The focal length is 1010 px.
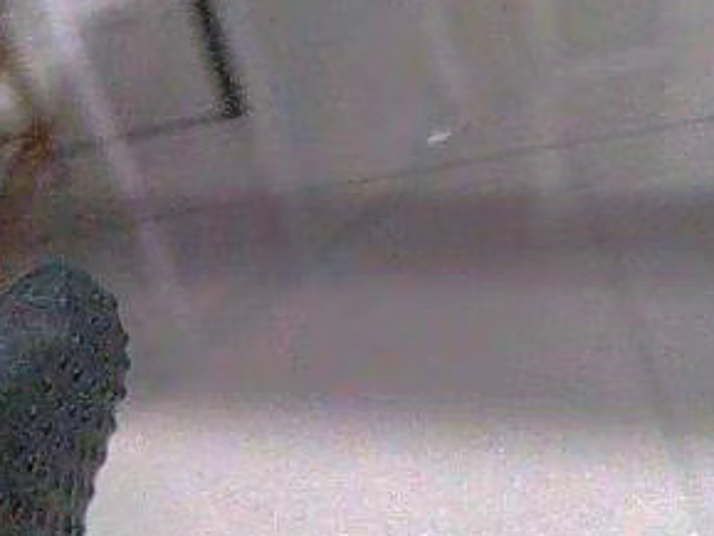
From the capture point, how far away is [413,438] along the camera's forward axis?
909 mm

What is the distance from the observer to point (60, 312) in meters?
0.09

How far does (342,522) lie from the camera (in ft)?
2.84

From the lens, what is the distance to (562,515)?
2.745 ft

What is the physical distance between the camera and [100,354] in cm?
9.3

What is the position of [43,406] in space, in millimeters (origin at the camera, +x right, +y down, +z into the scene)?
(-25, 11, 80)

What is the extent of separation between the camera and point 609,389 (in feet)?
2.99

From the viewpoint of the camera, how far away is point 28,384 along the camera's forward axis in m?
0.08

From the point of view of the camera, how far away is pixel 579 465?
0.86m

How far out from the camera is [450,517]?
0.85m
